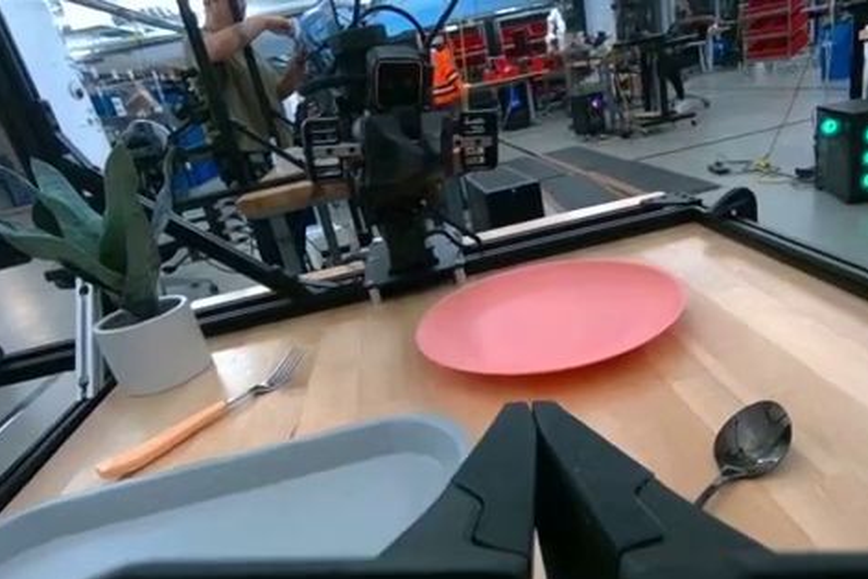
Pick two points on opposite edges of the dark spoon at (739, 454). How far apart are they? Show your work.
True size ≈ 3.3 cm
Edges: (724, 426), (751, 477)
Size in pixels = √((751 − 724)² + (477 − 426)²) = 58 px
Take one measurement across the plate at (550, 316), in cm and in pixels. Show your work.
True size ≈ 25.1 cm
Edges: (417, 341), (685, 292)
Size in pixels = √((685 − 417)² + (341 − 292)²) = 272 px
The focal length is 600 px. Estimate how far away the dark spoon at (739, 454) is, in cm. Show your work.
Distance from the camera = focal length × true size / size in pixels = 600 × 3.3 / 58 = 34.1 cm
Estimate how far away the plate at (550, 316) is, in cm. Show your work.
Distance from the camera = focal length × true size / size in pixels = 600 × 25.1 / 272 = 55.4 cm
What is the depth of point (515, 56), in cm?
490.2
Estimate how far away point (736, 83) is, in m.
5.524
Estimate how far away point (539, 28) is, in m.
4.849
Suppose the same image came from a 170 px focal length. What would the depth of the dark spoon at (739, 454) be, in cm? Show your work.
Distance from the camera = focal length × true size / size in pixels = 170 × 3.3 / 58 = 9.7 cm
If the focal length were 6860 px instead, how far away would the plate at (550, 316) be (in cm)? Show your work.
Distance from the camera = focal length × true size / size in pixels = 6860 × 25.1 / 272 = 633.0 cm
